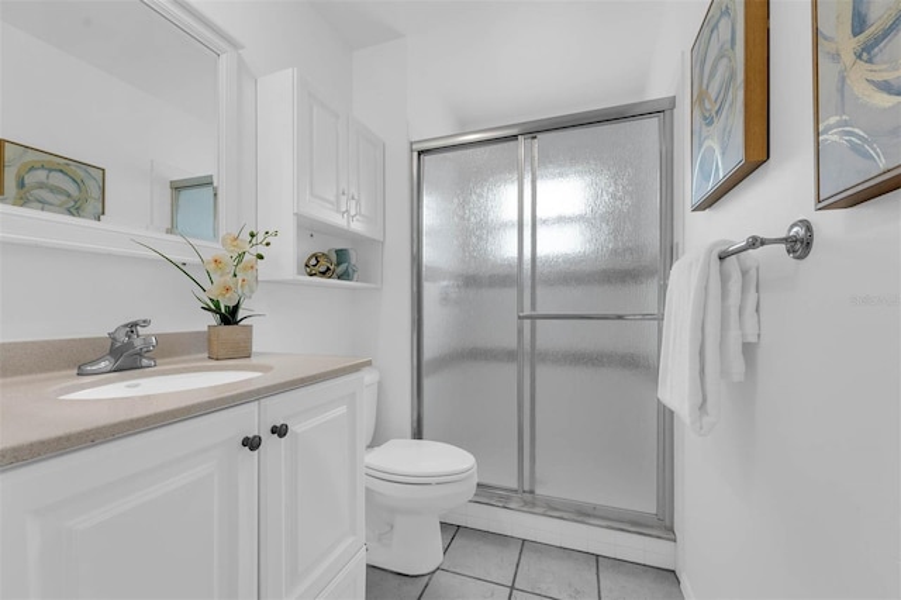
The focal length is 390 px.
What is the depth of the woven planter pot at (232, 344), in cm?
127.2
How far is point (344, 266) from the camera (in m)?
1.96
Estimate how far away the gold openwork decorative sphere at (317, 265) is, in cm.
185.2
